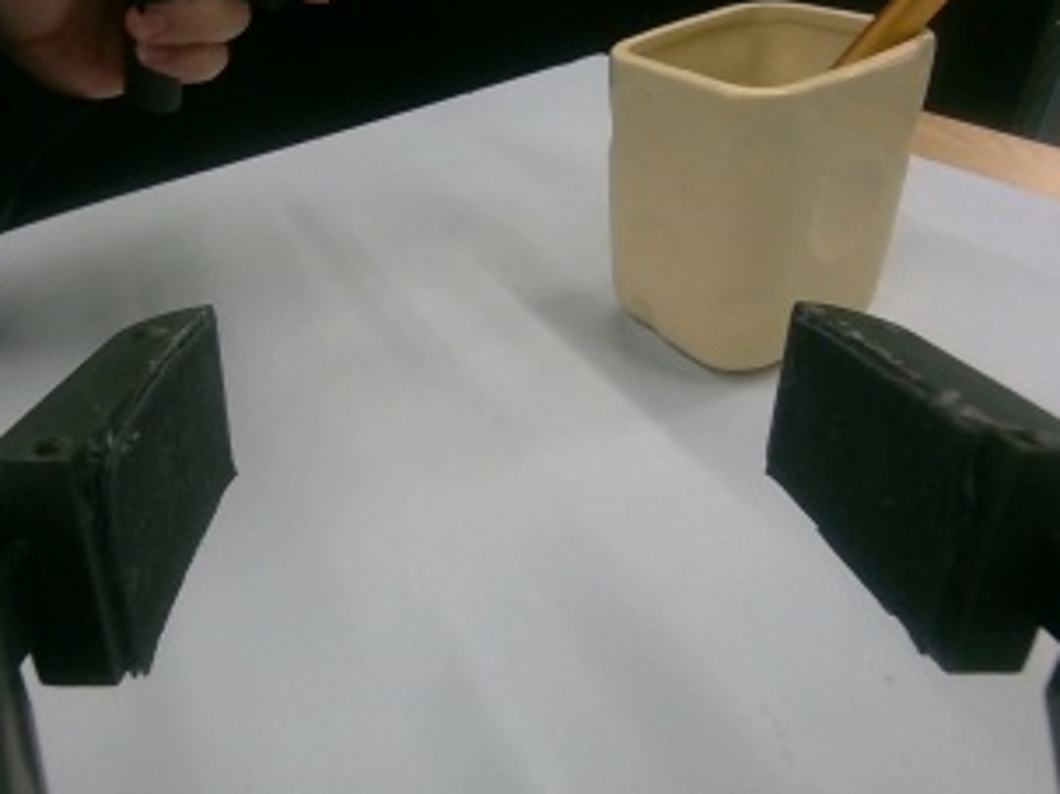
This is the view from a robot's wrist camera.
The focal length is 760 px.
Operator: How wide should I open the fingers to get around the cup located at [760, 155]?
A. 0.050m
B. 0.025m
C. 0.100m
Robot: C
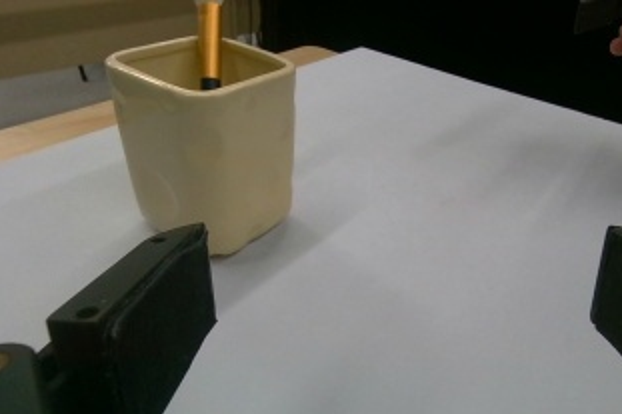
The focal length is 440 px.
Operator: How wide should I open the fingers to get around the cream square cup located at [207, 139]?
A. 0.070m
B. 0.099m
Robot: B
